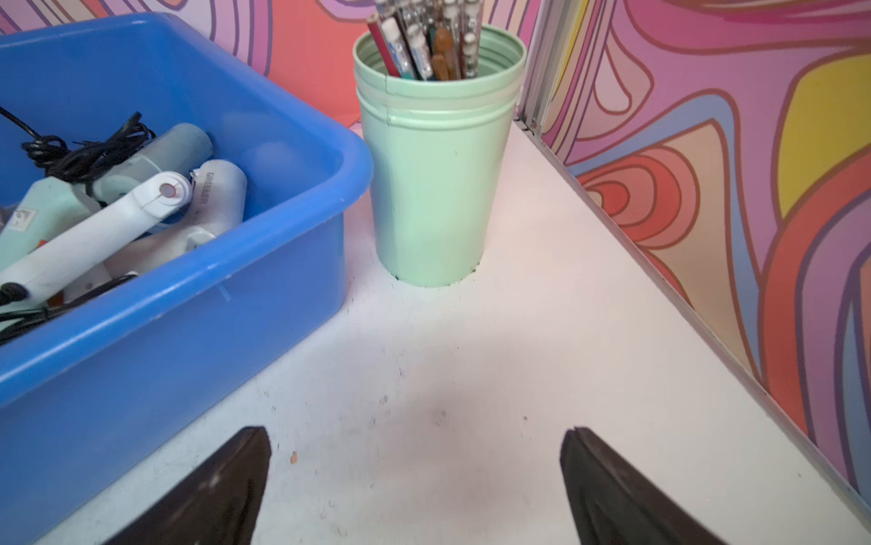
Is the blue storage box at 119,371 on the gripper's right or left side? Left.
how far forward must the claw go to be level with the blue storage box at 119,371 3.3 cm.
